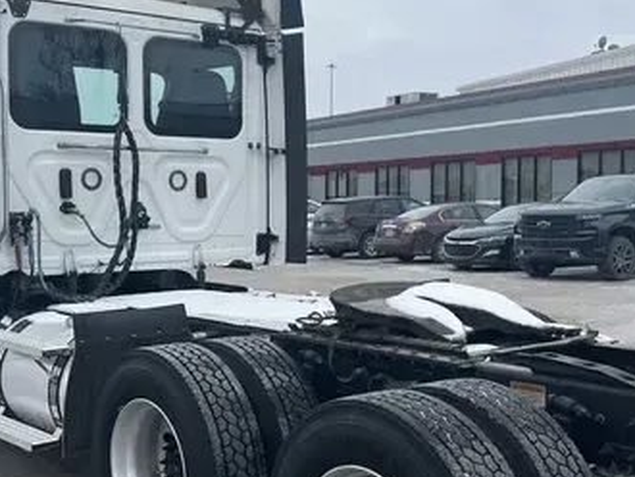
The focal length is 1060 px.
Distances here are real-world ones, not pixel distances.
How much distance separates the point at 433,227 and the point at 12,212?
1795 cm

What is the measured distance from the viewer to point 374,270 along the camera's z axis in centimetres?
2179

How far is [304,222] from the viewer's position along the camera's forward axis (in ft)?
23.2

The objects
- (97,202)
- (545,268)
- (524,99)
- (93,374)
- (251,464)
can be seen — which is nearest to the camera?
(251,464)

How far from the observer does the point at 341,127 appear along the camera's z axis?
38.4 metres

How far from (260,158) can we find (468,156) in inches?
1048

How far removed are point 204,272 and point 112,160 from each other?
3.29 ft

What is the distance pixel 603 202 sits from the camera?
18330 mm

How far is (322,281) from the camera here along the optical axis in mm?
18233

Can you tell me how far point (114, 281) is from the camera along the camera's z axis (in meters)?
6.26

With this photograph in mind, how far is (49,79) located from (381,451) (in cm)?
376

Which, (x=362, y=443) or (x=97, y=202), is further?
(x=97, y=202)

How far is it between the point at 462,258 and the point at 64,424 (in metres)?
16.2

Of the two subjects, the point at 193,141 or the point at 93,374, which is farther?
the point at 193,141

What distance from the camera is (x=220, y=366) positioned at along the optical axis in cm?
408

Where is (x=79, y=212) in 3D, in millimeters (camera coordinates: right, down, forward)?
(-1389, -152, 6140)

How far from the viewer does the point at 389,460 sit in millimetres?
3037

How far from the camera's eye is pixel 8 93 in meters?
5.86

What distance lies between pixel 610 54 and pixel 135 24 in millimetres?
43366

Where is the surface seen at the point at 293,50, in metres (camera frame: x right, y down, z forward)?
(-0.16, -1.22, 6.86)

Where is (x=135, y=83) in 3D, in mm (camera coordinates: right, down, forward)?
(-1092, -929, 6325)

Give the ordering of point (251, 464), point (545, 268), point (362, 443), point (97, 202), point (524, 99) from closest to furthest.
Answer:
point (362, 443)
point (251, 464)
point (97, 202)
point (545, 268)
point (524, 99)

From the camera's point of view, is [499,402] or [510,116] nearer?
[499,402]
